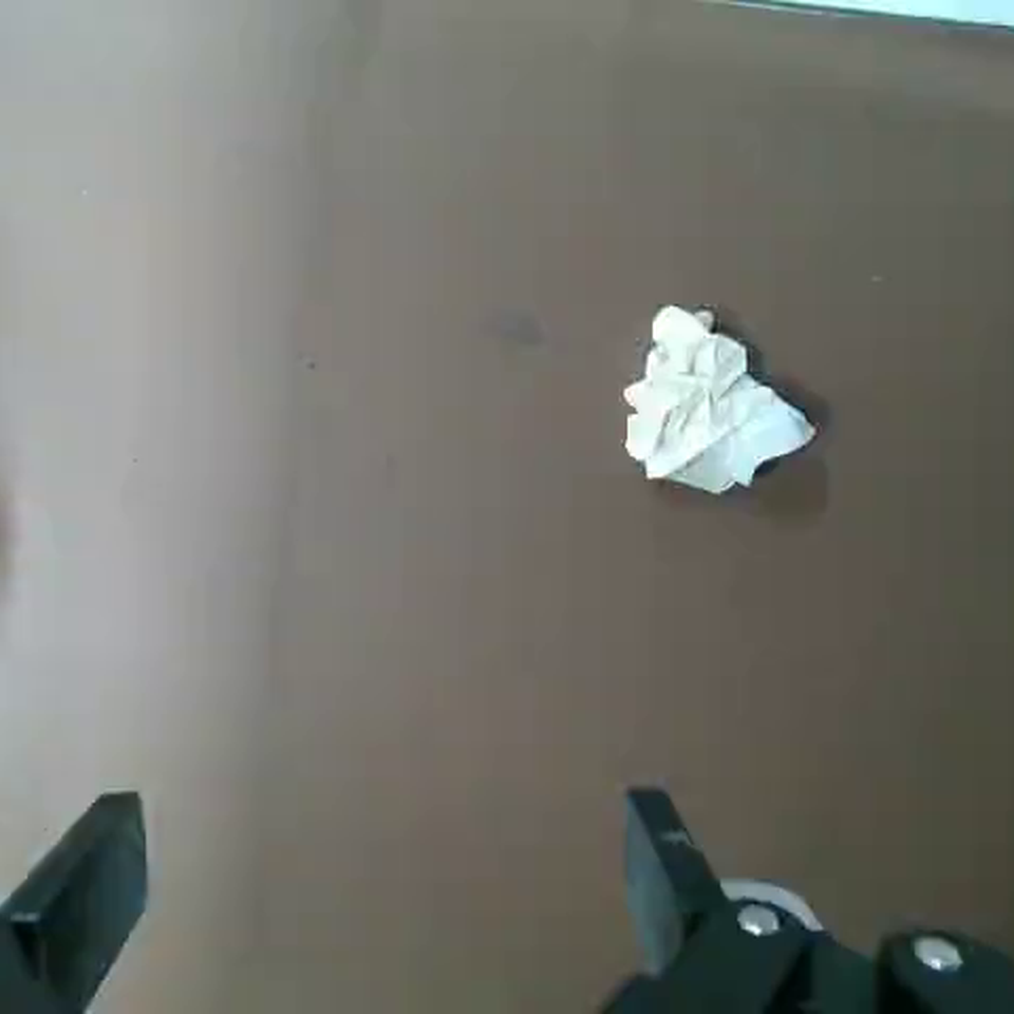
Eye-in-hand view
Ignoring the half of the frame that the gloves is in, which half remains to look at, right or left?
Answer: Left
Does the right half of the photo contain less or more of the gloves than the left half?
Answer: More
